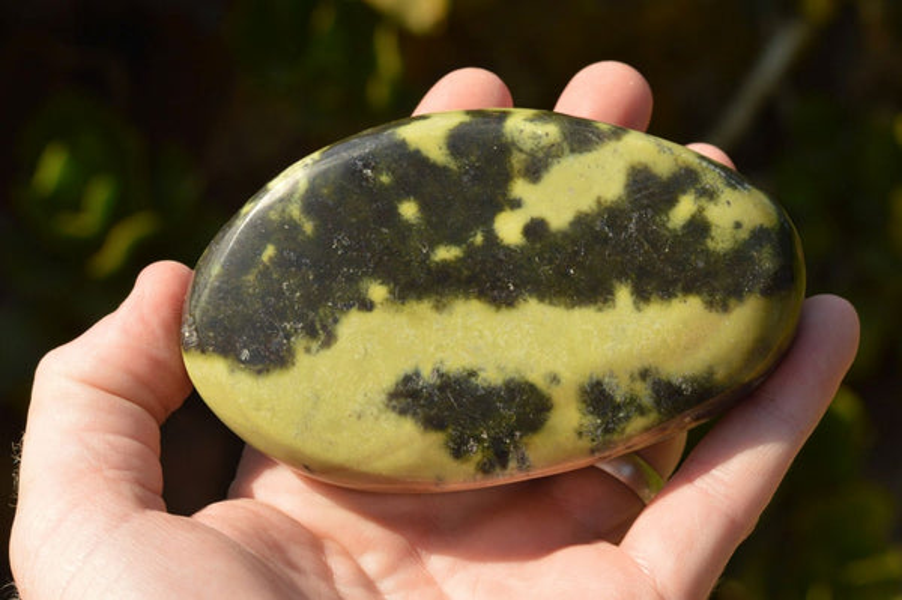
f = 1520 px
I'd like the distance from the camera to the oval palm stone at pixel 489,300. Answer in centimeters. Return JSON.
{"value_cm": 27.7}
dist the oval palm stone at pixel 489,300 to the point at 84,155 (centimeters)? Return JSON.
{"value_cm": 15.2}
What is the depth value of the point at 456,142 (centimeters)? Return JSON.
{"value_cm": 28.2}
